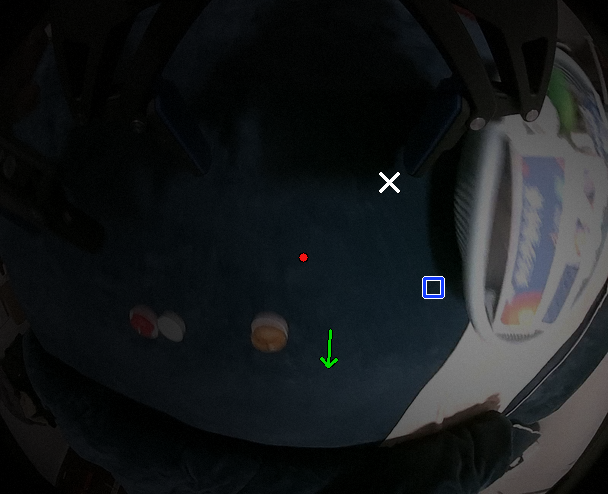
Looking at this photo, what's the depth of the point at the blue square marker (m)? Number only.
0.168

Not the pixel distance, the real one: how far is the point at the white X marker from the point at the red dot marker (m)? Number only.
0.076

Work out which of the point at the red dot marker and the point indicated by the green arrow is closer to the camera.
point at the red dot marker

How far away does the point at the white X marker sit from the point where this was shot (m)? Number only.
0.138

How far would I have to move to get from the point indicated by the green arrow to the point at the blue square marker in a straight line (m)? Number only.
0.125

